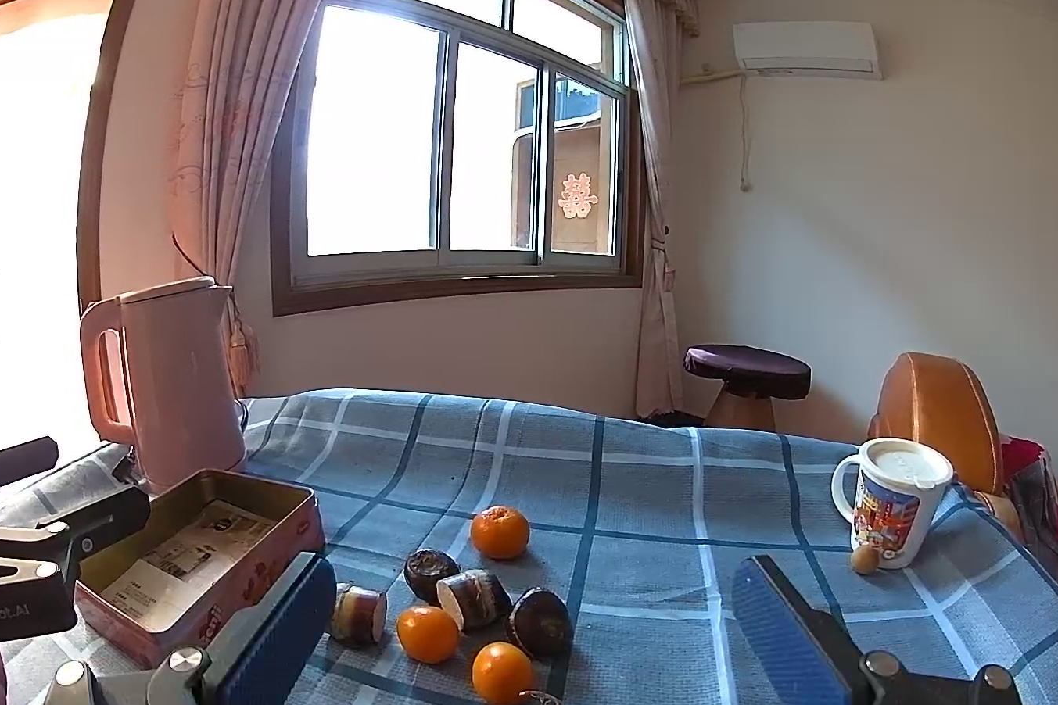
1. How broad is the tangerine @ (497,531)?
Approximately 4.8 cm.
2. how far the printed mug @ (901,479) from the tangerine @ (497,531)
Approximately 34.3 cm.
